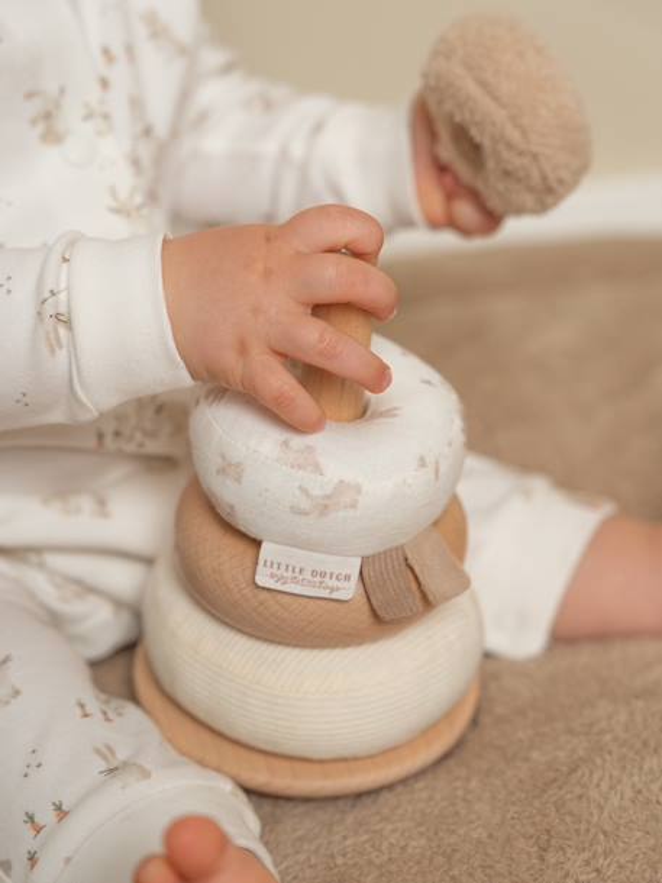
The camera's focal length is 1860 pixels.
Could you check if the white fabric ring @ (309, 677) is closer to the camera than 24 centimetres?
=> no
Which is closer: the surface at (597, 538), the wooden base disc @ (293, 767)?
=> the wooden base disc @ (293, 767)
At what distance from the camera does the sleeve cuff @ (120, 322) appear?
=> 57.1 centimetres
What's the z-distance of the fabric label tag @ (307, 571) from the camera?
=> 56.9 centimetres
What is the distance between the camera and the surface at (416, 422)?
=> 57.3 centimetres
What's the camera's distance to the surface at (368, 499)?
=> 55.6 centimetres
what is distance between the sleeve cuff @ (120, 322) and the fabric label tag @ (307, 571)
=> 9.6 centimetres
